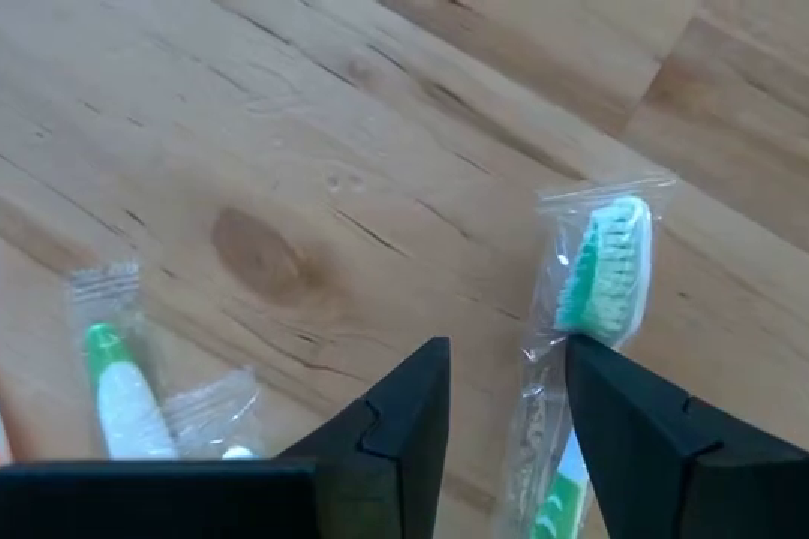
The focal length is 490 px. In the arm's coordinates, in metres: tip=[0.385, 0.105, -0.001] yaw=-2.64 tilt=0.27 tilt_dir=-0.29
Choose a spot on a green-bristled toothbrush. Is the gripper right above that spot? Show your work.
Green-bristled toothbrush: at (598, 268)
Where the gripper would land: (518, 344)
Error right in the picture ~ 0.017 m
Error up in the picture ~ 0.019 m
Picture right, in the arm's axes = (cos(yaw), sin(yaw)) = (cos(-2.64), sin(-2.64)) = (-0.877, -0.481)
Picture up, in the arm's axes = (-sin(yaw), cos(yaw)) = (0.481, -0.877)
Move = error right * picture right + error up * picture up = 0.017 * (-0.877, -0.481) + 0.019 * (0.481, -0.877) = (-0.006, -0.025) m
Target = tip + move = (0.385, 0.105) + (-0.006, -0.025) = (0.379, 0.080) m
Length of the move = sqrt((-0.006)**2 + (-0.025)**2) = 0.026 m
Lined up (within 0.02 m)? 0.026 >= 0.02, so no
